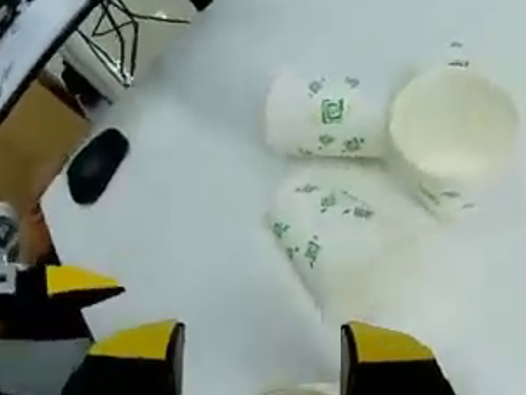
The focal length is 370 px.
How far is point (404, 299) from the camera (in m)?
0.212
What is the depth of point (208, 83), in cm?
41.9
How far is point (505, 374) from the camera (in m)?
0.154
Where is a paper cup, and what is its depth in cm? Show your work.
Position in the image: (320, 114)
Edges: (325, 76), (325, 156)
Apparent span = 156 - 76 = 80 px
Real span ≈ 5.8 cm
Depth = focal length · real span / apparent span = 370 · 5.8 / 80 = 26.8 cm
